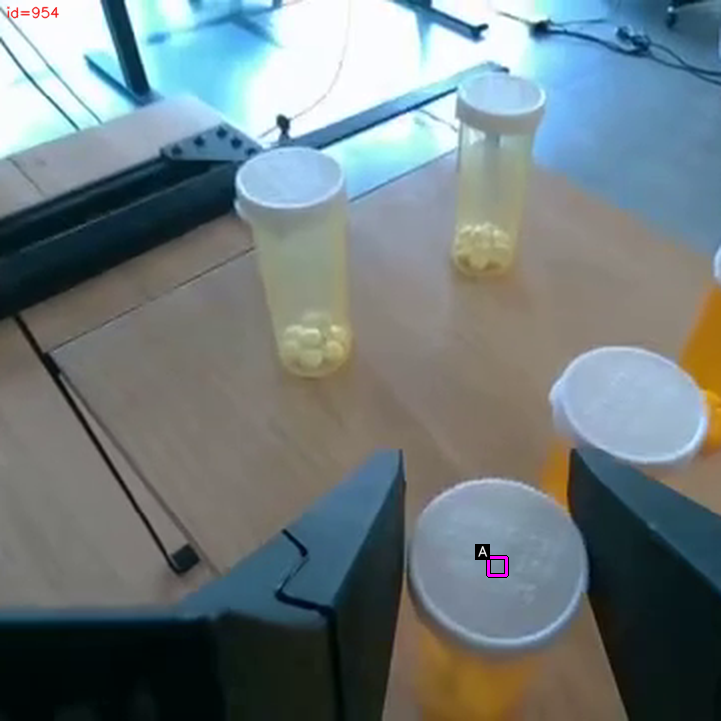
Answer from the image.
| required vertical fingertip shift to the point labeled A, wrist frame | 0.2 centimetres down |
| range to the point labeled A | 8.9 centimetres |
